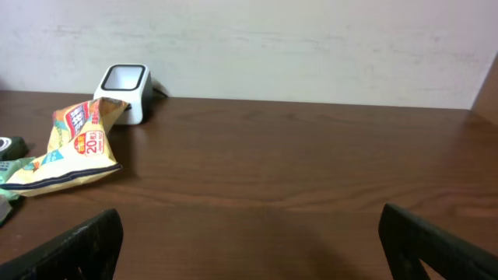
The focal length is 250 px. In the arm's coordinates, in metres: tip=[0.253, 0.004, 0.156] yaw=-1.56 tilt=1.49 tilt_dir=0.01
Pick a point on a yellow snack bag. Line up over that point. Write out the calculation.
Yellow snack bag: at (78, 162)
Going straight down, the gripper lands: below the picture
Offset right in the picture ≈ -0.202 m
Offset up in the picture ≈ 0.183 m
Picture right, in the arm's axes = (cos(yaw), sin(yaw)) = (cos(-1.56), sin(-1.56)) = (0.011, -1.000)
Picture up, in the arm's axes = (-sin(yaw), cos(yaw)) = (1.000, 0.011)
Move = offset right × picture right + offset up × picture up = -0.202 × (0.011, -1.000) + 0.183 × (1.000, 0.011) = (0.181, 0.204) m
Target = tip + move = (0.253, 0.004) + (0.181, 0.204) = (0.434, 0.208) m
Length of the move = √(0.181² + 0.204²) = 0.273 m
Lined up before the move (within 0.02 m)? 0.273 ≥ 0.02, so no
